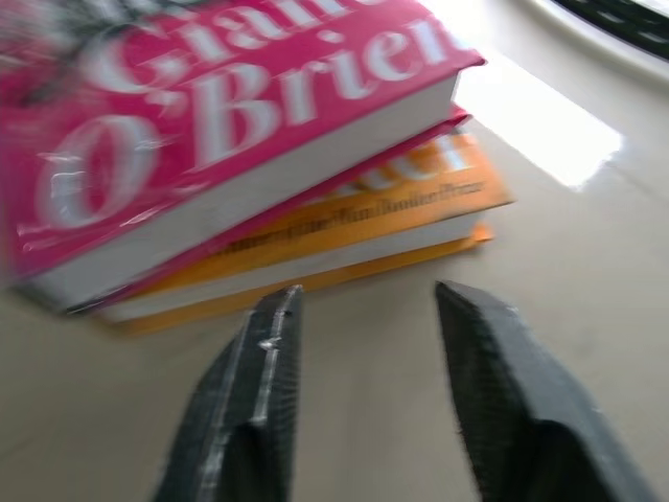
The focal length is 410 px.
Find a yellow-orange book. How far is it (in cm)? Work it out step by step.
Pixel: (414, 209)
Opposite edges: (169, 326), (495, 173)
Span in the image = sqrt((495 - 169)^2 + (326 - 173)^2) = 360 px
Real span: about 12.9 cm
Depth = focal length * real span / span in the image = 410 * 12.9 / 360 = 14.7 cm
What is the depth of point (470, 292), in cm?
8.6
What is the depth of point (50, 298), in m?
0.104
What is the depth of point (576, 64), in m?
0.234
